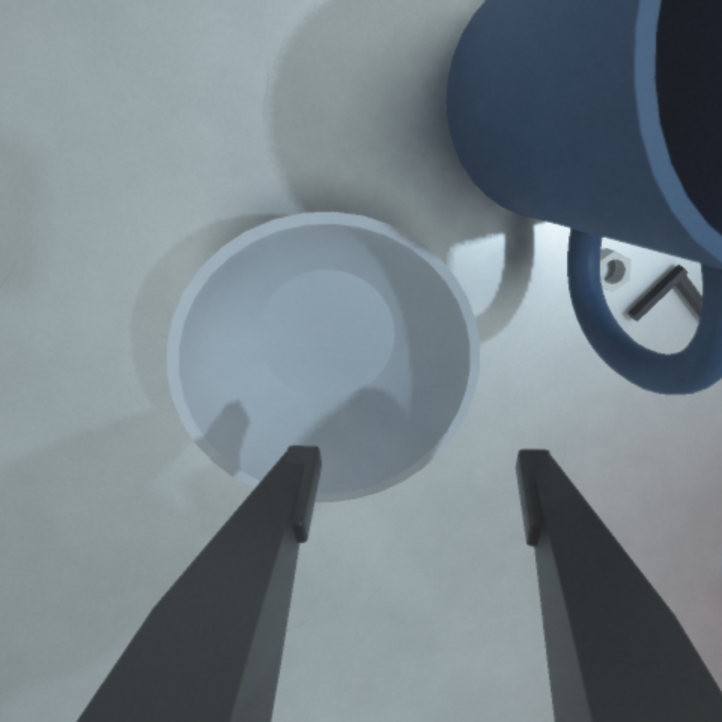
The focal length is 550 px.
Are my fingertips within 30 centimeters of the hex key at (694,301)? Yep
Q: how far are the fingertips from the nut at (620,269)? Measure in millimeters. The nut at (620,269) is 110 millimeters away.
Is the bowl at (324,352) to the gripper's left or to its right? The answer is left.
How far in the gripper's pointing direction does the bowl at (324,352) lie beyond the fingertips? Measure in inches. Around 2.1 inches forward.
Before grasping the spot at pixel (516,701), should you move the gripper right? Yep
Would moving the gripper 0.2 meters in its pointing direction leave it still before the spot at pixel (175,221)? Nope
